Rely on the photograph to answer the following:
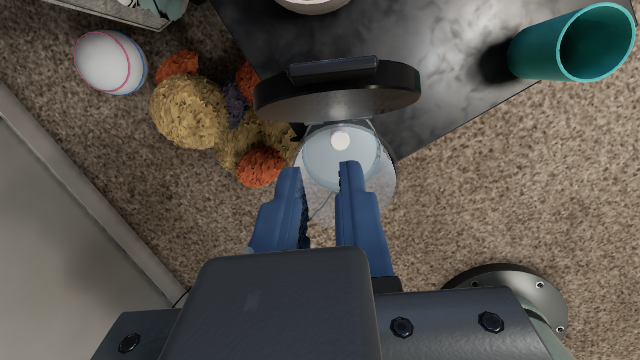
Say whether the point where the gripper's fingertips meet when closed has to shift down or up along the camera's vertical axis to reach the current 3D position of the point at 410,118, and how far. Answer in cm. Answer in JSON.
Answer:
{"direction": "up", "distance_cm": 8.9}

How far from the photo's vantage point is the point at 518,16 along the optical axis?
0.381 metres

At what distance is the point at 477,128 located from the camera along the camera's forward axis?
0.931 m

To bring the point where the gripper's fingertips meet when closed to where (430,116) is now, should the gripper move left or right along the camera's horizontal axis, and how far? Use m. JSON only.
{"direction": "right", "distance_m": 0.152}

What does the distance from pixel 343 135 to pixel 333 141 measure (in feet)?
0.035

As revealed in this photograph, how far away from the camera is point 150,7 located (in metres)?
0.633

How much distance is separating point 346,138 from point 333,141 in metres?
0.012

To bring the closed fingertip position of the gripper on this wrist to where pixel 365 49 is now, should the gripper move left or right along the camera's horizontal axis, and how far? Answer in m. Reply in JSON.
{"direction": "right", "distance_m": 0.058}

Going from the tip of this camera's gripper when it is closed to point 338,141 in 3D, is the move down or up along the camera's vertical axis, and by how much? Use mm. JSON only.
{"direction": "up", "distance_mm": 38}

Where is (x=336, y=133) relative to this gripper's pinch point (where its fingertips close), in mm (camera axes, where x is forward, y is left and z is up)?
(116, -13, 45)

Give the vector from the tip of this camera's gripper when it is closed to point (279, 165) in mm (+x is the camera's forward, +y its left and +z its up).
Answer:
(669, 112, 43)

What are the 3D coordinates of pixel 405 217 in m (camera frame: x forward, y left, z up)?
(1.035, -0.290, -0.127)

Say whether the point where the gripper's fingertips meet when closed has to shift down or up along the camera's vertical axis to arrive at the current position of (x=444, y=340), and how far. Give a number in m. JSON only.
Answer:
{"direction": "down", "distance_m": 0.028}

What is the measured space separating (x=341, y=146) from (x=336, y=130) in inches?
0.64

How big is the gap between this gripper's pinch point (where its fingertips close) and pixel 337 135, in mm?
125

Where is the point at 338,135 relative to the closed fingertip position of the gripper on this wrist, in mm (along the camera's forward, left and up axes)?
(117, -15, 44)

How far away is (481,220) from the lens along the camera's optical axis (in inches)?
40.32

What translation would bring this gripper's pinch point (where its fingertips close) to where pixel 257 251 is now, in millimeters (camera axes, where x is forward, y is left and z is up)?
(-56, 23, -21)

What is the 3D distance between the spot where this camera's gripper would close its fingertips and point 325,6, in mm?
272

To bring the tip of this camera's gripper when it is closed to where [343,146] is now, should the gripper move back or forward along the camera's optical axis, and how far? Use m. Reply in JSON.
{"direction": "forward", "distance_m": 0.119}
